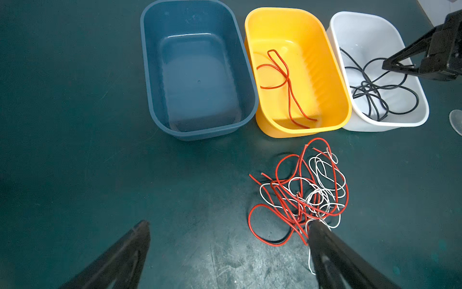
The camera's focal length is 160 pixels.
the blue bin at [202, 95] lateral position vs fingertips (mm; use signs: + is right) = -50
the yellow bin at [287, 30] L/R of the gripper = right
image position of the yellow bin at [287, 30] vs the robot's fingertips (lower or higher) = higher
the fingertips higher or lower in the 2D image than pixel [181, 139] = lower
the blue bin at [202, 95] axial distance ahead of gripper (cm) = 25.2
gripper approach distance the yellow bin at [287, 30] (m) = 0.355
